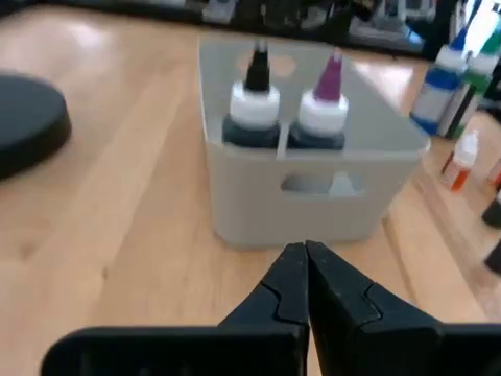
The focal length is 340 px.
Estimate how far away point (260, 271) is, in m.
0.214
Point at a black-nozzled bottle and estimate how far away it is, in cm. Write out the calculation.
Position in the image: (252, 130)
Endpoints: (231, 95), (279, 95)
Span in the image = 279 - 231 = 48 px
True span: about 2.7 cm
Depth = focal length * true span / span in the image = 340 * 2.7 / 48 = 19.1 cm
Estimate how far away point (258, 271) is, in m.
0.213
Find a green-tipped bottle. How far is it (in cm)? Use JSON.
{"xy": [477, 77], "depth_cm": 35.1}
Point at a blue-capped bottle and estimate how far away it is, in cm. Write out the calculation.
Position in the image: (442, 83)
Endpoints: (428, 72), (458, 86)
Span in the image = sqrt((458 - 428)^2 + (86 - 72)^2) = 33 px
True span: about 3.5 cm
Depth = focal length * true span / span in the image = 340 * 3.5 / 33 = 36.1 cm
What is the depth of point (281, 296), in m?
0.069
